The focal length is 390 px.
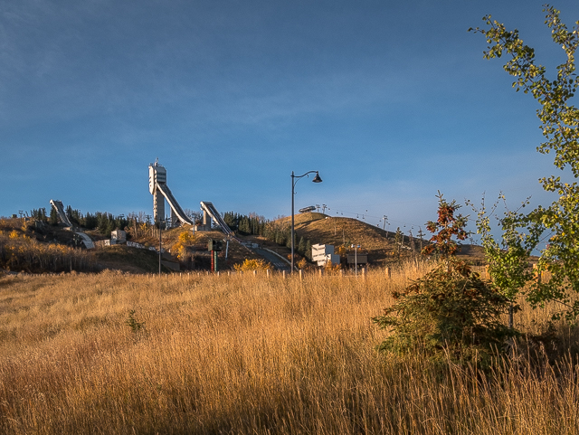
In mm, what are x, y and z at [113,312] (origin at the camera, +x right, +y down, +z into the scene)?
(-6923, 3737, 15406)

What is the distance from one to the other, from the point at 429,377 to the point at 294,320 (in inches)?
143

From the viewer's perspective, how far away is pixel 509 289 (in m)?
4.87

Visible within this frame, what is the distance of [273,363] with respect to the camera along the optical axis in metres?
4.96

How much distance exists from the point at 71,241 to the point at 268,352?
278 ft

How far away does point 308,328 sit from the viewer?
6.27 metres

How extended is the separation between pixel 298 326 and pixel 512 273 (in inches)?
132

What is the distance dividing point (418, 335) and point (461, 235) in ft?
5.38

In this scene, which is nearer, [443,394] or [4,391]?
[443,394]

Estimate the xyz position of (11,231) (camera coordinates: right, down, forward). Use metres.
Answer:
(-51.24, 2.50, 72.12)

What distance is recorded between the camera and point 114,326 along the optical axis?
11438 mm

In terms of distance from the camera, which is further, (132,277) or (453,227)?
(132,277)

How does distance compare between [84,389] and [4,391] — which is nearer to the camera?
[84,389]

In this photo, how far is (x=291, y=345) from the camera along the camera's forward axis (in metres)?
5.53

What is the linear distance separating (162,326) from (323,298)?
4.30 metres

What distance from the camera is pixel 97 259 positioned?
6225 cm

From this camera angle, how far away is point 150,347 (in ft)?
23.2

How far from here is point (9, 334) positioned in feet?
46.8

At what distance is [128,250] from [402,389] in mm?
69667

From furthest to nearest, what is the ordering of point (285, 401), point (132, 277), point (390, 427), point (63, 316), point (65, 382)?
point (132, 277) > point (63, 316) > point (65, 382) > point (285, 401) > point (390, 427)

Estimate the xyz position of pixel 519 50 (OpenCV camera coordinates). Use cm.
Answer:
(270, -196, 459)

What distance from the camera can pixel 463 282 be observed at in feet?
14.2

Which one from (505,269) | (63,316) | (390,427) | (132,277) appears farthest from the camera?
(132,277)
